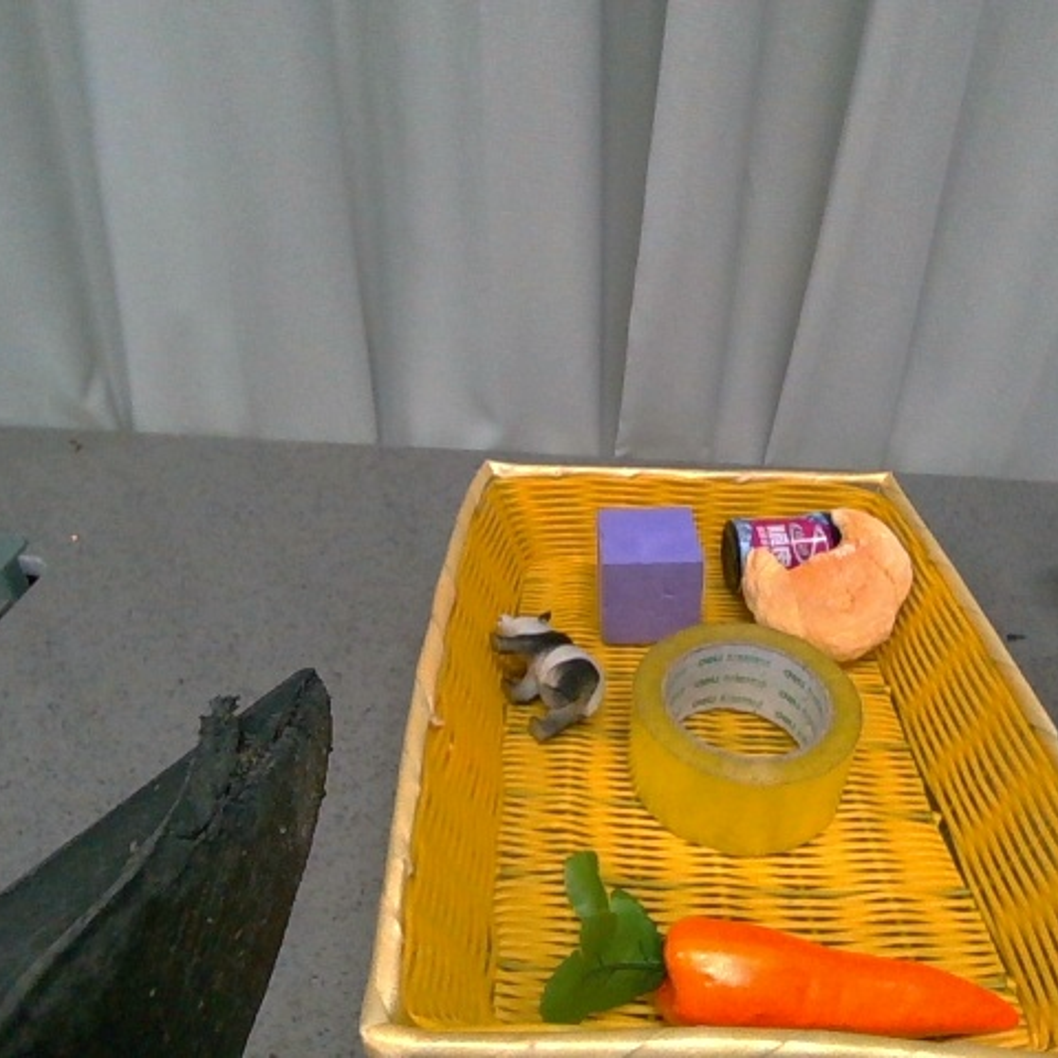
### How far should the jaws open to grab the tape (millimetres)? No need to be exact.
100 mm

